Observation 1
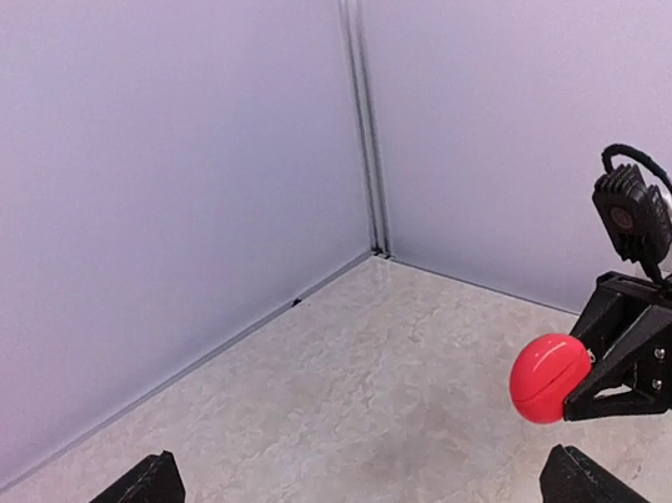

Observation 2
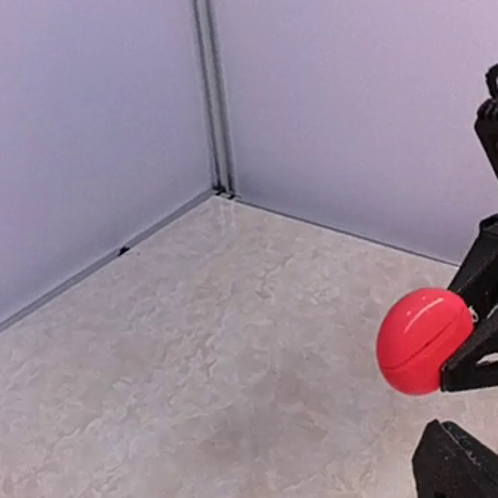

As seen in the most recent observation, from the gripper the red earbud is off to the right.
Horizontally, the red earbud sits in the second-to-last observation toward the right.
